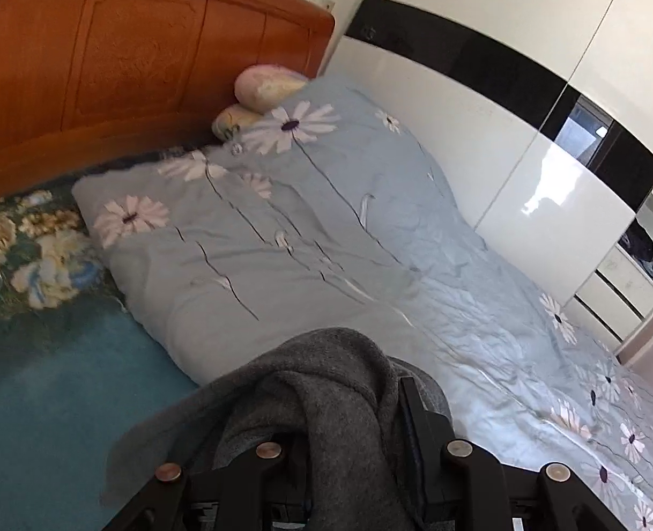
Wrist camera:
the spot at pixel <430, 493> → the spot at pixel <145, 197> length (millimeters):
634
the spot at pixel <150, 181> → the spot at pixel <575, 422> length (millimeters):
1032
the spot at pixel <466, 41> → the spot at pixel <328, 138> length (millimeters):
970
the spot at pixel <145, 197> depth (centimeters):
54.3
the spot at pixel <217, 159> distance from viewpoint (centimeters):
73.5
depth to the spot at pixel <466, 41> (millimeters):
1122
